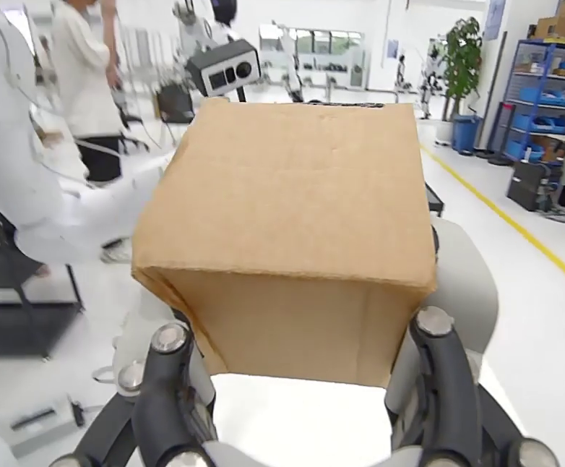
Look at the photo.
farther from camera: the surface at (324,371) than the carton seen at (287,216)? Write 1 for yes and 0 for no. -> 1
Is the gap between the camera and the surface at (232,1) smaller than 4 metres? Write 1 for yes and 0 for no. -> 1
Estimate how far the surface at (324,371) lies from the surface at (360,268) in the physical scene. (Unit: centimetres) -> Looks like 5 centimetres.
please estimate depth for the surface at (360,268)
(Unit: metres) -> Around 0.08 metres.
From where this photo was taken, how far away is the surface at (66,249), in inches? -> 23 inches, roughly.
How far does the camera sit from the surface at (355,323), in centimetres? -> Estimated at 10 centimetres.
